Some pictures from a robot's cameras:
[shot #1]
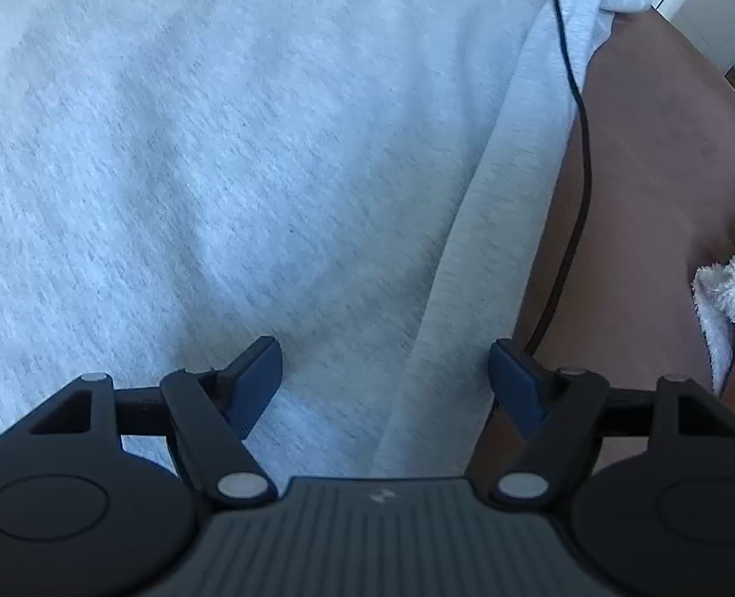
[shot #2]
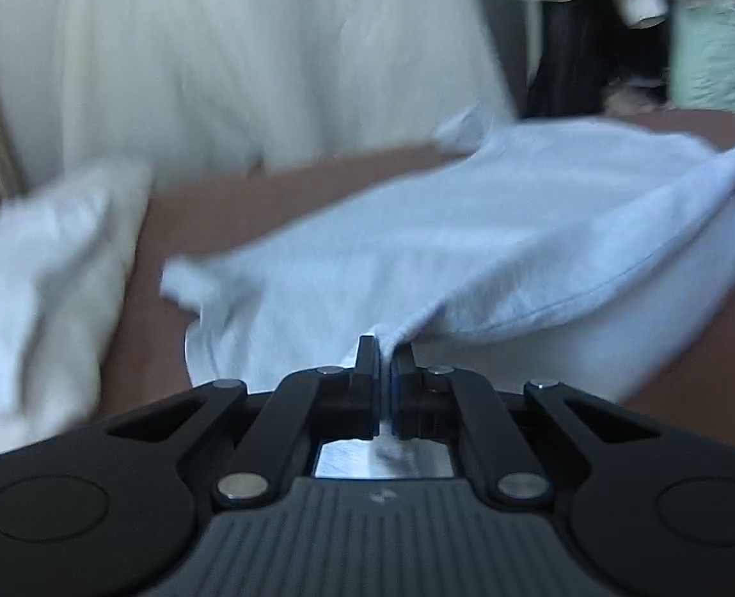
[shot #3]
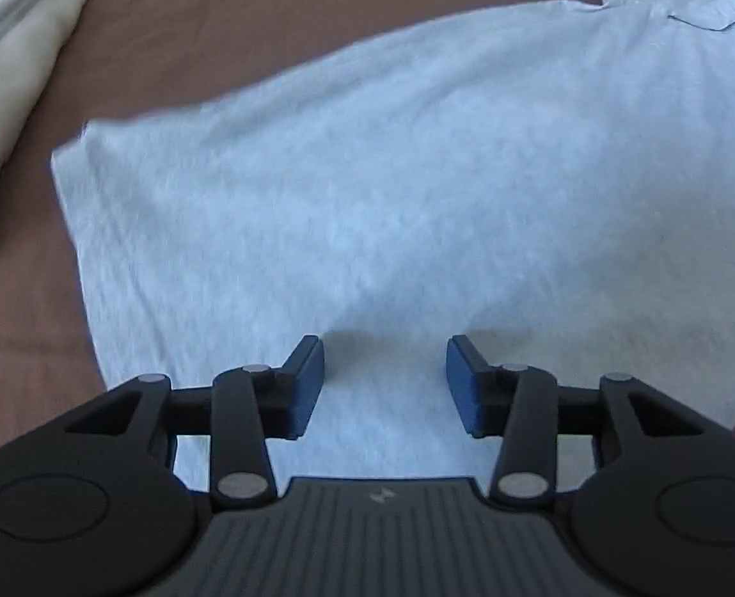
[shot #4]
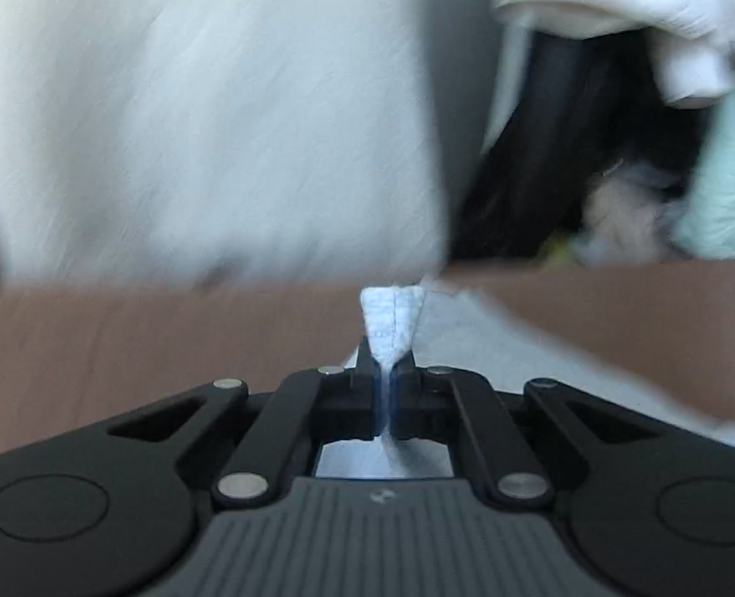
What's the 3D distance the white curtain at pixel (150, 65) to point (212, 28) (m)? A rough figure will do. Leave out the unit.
0.06

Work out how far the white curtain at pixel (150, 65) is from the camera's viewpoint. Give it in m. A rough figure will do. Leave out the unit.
0.31

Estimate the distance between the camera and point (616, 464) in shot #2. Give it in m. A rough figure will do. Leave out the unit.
0.06

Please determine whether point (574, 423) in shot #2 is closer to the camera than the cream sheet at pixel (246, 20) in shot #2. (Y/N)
Y.

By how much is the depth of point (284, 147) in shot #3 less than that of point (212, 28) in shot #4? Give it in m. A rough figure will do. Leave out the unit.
0.09

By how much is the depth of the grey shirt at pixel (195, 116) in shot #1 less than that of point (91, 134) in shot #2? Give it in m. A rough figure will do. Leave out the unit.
0.59

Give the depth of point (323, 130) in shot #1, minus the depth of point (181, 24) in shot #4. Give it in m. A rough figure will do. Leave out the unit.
-0.10

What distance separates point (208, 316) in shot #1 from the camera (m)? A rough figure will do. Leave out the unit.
0.15

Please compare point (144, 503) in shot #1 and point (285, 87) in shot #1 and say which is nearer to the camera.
point (144, 503) in shot #1

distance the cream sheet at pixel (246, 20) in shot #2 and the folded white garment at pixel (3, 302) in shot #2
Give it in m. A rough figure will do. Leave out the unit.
0.58

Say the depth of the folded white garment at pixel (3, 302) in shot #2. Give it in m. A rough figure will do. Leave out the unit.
0.35

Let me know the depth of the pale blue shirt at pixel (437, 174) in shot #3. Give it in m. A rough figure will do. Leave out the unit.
0.20

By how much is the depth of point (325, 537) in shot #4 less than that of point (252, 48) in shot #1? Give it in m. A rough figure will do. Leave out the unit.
0.14

